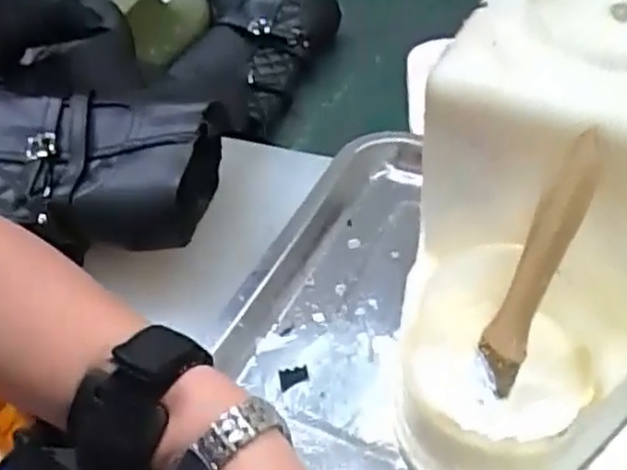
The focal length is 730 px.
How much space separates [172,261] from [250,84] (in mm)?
260

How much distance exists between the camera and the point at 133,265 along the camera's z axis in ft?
1.472

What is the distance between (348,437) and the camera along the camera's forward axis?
1.247 ft

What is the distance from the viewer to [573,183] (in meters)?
0.292

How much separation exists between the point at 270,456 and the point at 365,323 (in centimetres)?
19.2

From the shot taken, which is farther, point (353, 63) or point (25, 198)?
point (353, 63)

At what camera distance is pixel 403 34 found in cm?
81.9

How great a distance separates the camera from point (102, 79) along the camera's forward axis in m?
0.507

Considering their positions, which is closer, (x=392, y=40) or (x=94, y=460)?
(x=94, y=460)

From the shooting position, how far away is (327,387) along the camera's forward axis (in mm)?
400

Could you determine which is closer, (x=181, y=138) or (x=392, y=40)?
(x=181, y=138)

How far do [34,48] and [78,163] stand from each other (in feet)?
0.420

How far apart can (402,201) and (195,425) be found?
299 mm

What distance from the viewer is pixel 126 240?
0.429 metres

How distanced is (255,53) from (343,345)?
0.357 m

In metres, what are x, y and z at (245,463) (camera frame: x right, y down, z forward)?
(-0.023, 0.077, 0.244)

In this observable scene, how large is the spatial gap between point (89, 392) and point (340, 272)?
0.225 meters

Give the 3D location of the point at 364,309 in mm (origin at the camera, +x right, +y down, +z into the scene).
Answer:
(30, 45, 440)

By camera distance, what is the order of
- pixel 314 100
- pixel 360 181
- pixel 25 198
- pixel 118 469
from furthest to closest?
pixel 314 100
pixel 360 181
pixel 25 198
pixel 118 469

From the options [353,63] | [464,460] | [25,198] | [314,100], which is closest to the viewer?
[464,460]

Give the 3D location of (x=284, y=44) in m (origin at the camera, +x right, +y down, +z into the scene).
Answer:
(-0.028, -0.183, 0.700)

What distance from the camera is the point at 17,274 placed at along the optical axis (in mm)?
277

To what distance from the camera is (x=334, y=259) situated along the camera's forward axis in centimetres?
46.8
